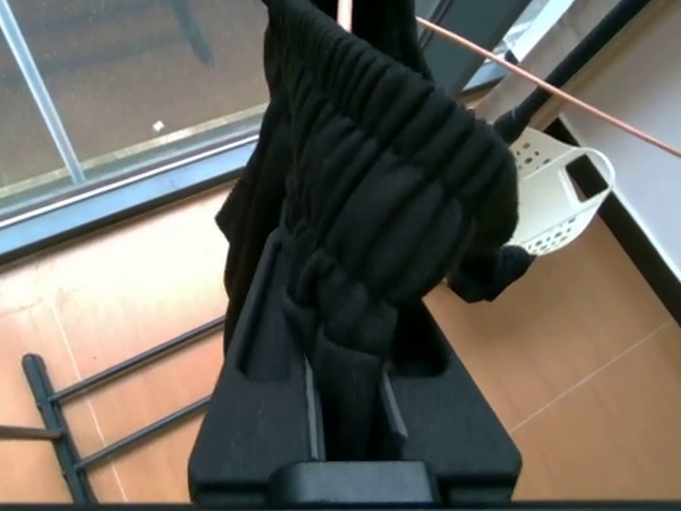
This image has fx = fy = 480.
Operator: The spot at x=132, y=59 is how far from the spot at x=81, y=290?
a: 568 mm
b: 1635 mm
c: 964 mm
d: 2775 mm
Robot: a
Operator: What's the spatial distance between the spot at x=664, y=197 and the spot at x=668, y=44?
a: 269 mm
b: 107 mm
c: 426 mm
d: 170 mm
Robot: c
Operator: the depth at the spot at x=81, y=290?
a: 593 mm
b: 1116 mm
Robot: b
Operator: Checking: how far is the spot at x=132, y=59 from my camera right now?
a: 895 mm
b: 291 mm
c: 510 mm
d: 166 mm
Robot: a
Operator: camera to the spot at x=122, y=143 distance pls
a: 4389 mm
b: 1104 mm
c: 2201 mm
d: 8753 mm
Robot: b
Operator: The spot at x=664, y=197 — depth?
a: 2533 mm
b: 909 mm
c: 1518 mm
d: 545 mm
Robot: c
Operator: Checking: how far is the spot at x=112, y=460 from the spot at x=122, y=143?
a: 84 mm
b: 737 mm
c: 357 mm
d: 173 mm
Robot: b
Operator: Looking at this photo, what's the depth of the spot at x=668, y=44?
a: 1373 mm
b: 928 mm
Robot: a
